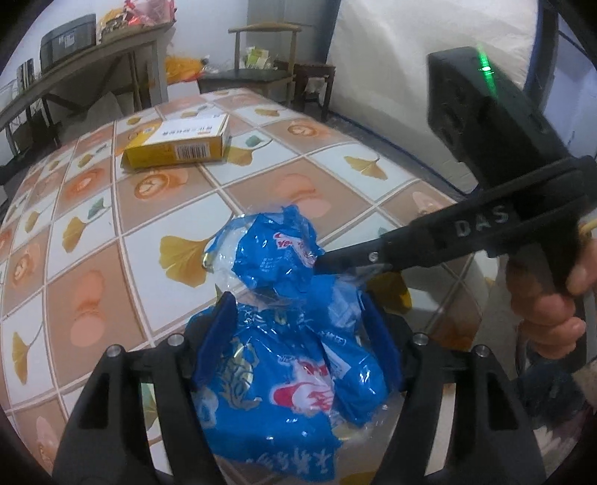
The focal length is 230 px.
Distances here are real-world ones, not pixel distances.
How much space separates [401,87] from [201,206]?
1.515m

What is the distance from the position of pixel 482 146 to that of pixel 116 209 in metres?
0.284

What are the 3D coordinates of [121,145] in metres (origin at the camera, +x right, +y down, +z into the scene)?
(-0.276, -0.144, 0.252)

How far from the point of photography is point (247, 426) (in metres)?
0.069

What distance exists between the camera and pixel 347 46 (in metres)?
1.241

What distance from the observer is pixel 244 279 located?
131 millimetres

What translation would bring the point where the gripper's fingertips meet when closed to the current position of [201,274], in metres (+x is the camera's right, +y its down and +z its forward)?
(-0.062, -0.012, 0.005)

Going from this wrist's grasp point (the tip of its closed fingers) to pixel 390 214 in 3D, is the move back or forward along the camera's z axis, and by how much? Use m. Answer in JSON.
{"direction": "forward", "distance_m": 0.057}

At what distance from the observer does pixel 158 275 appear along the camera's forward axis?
0.131 metres

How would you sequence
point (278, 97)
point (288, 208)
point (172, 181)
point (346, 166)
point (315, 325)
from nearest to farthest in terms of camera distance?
point (315, 325), point (288, 208), point (172, 181), point (346, 166), point (278, 97)

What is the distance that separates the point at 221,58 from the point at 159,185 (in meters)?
2.148

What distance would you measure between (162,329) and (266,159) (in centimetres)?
18.7

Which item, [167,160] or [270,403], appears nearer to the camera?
[270,403]

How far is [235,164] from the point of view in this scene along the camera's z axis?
21.9 cm

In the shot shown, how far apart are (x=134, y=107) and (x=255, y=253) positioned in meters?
1.483

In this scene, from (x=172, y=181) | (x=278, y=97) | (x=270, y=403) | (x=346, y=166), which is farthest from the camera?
(x=278, y=97)

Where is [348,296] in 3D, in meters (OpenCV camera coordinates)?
(0.025, 0.030, 0.113)

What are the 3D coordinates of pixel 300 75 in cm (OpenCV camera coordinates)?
(0.8, -96.7, 111.0)

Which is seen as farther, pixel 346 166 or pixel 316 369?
pixel 346 166

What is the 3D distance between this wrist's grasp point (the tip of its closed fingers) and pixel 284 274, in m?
0.017

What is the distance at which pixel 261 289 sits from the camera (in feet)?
0.416

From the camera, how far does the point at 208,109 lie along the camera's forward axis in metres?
0.335

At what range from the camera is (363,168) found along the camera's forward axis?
23.1 cm

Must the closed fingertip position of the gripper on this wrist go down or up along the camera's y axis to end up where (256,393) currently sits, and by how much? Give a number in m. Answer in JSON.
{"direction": "down", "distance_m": 0.031}

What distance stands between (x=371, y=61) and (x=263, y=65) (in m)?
0.806

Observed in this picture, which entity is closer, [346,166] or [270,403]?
[270,403]

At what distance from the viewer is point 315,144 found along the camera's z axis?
0.257 m
